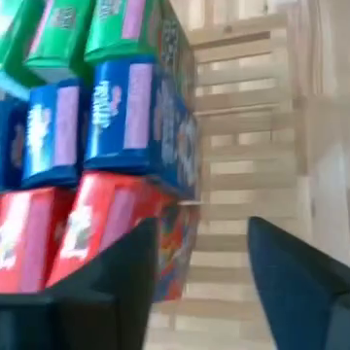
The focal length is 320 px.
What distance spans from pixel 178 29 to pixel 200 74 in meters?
0.062

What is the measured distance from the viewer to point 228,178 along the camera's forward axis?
278 mm

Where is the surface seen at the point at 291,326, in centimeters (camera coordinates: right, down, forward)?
(2.8, 3.7, 7.5)

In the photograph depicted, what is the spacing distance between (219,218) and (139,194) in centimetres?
11.4

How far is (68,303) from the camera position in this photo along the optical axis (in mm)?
36

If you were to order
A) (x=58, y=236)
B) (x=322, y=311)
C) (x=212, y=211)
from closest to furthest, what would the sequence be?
(x=322, y=311) < (x=58, y=236) < (x=212, y=211)

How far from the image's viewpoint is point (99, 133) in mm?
180

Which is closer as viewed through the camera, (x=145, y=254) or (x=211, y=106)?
(x=145, y=254)

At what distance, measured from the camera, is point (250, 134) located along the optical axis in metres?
0.282

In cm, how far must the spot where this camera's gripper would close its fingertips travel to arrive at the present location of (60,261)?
9.7

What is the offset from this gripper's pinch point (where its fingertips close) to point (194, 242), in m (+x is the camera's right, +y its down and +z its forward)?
(0.006, 0.038, 0.161)

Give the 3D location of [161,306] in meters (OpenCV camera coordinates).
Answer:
(-0.012, 0.112, 0.267)

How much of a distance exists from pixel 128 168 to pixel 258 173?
5.29 inches

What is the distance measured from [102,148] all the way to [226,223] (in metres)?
0.136

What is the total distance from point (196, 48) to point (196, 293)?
0.237 m

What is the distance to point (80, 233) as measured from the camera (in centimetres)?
16.7

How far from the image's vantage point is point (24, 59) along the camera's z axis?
0.245 meters

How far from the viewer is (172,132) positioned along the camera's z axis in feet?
0.702

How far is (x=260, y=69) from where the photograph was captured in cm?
29.5

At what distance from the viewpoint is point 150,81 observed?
0.602ft

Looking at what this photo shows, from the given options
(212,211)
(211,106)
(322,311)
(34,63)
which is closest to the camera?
(322,311)

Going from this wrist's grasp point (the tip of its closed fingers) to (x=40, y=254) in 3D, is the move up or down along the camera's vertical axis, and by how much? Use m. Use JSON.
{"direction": "down", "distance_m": 0.024}

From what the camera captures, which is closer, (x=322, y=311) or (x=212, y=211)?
(x=322, y=311)

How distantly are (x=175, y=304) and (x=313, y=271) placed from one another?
8.53 inches

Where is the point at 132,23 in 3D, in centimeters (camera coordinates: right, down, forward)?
(-2.6, -9.5, 19.8)

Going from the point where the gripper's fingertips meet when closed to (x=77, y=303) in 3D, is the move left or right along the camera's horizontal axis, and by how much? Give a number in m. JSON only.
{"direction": "left", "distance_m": 0.024}

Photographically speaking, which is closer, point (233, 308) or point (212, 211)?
point (233, 308)
